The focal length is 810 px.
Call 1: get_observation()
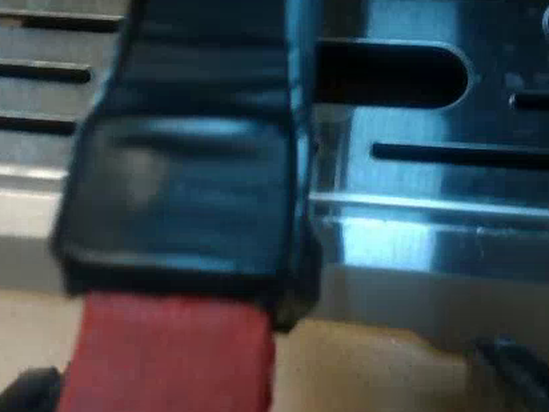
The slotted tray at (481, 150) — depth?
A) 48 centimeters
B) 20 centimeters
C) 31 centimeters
B
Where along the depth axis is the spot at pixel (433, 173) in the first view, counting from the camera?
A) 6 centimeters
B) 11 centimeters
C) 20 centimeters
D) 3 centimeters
C
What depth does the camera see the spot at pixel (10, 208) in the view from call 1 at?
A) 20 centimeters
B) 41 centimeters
A
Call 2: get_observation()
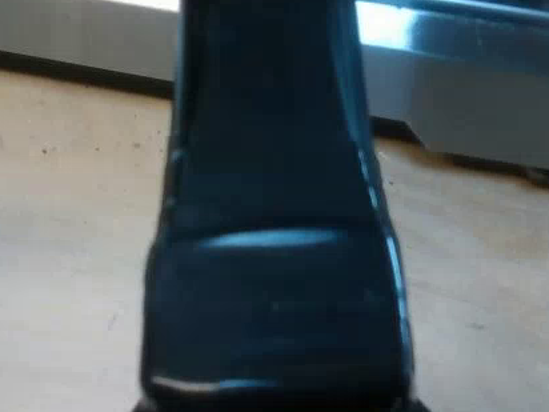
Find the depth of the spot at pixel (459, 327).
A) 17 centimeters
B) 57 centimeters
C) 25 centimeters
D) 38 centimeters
C
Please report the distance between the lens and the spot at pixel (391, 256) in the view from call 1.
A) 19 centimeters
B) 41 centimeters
A
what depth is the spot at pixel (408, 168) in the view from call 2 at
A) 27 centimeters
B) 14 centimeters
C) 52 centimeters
A
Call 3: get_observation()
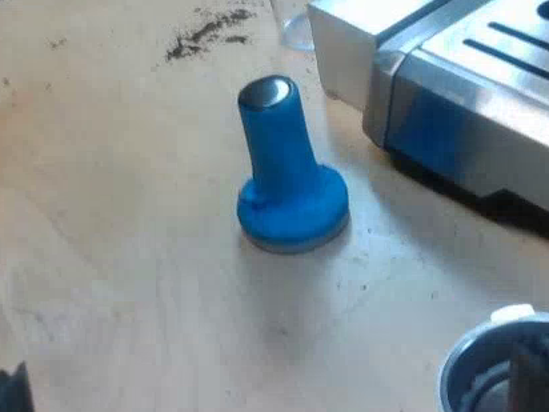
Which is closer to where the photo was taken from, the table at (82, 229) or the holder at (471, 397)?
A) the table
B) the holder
B
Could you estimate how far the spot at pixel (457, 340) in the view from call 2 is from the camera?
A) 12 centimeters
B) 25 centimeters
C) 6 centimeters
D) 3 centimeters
B
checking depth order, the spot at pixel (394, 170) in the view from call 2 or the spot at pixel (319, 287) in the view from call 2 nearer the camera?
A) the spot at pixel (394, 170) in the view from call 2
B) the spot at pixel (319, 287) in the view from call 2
B
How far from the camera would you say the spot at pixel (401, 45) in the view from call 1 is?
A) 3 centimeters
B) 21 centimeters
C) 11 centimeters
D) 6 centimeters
B
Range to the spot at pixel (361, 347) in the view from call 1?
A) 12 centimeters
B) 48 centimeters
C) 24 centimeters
C
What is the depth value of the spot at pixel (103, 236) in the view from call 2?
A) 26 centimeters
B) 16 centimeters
A
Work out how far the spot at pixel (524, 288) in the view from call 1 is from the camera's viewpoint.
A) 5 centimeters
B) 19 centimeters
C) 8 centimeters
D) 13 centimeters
B
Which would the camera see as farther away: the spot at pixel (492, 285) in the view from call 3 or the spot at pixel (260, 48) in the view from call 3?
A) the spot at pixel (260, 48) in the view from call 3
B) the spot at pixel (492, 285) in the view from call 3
A
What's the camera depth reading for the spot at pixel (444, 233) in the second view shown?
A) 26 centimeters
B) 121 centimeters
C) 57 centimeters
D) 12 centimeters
A
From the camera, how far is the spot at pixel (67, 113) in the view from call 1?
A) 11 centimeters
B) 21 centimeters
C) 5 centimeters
B
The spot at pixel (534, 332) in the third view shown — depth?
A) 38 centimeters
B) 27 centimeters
B
